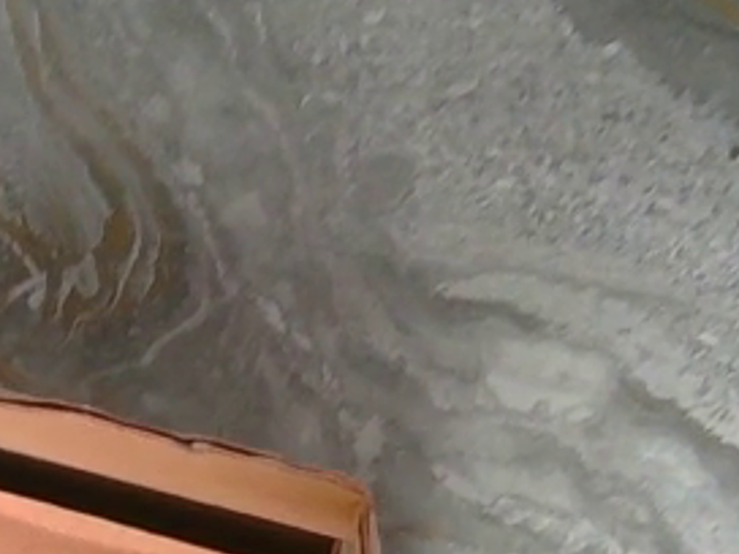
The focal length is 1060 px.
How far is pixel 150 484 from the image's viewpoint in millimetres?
110

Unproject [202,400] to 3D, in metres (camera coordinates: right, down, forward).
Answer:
(-0.034, 0.025, 0.219)

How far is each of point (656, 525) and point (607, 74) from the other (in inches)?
3.43

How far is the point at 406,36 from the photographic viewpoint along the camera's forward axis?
0.211 m

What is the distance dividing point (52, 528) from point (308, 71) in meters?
0.126

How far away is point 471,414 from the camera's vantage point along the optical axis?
0.210 m

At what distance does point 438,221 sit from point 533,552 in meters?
0.067

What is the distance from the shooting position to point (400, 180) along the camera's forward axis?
0.211 m

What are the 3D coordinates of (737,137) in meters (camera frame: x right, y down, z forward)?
(0.070, -0.027, 0.201)

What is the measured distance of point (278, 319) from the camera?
0.709 ft

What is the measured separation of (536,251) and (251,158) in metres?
0.060

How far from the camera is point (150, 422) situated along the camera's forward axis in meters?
0.220

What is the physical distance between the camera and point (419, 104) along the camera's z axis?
8.29 inches

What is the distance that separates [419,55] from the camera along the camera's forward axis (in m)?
0.210

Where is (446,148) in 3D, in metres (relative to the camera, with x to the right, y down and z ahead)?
(0.015, -0.026, 0.210)

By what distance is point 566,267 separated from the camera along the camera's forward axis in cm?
20.7

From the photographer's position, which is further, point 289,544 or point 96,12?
point 96,12

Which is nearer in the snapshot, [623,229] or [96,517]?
[96,517]

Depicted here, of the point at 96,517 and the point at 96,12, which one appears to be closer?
the point at 96,517

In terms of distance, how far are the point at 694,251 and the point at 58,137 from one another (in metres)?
0.132

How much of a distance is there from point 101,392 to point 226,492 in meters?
0.123
